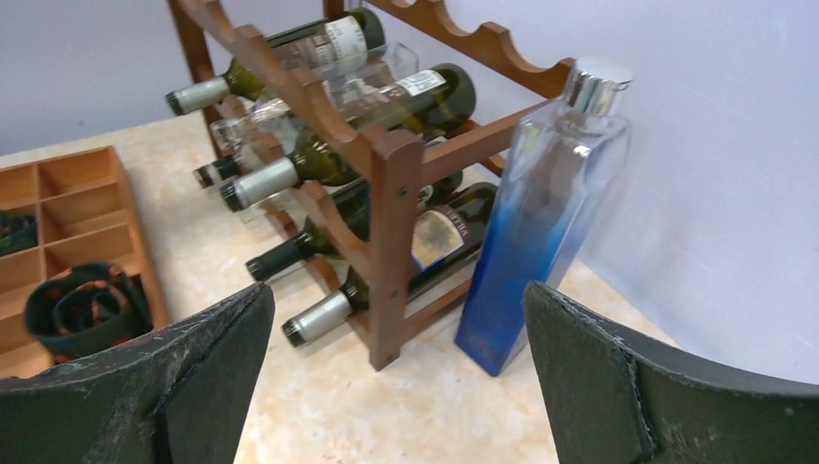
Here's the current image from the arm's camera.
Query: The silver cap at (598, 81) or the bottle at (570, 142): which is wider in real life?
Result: bottle
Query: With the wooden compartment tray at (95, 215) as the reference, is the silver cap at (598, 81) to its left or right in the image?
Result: right
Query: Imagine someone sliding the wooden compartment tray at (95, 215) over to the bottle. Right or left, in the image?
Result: right
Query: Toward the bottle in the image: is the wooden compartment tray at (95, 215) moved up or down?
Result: up
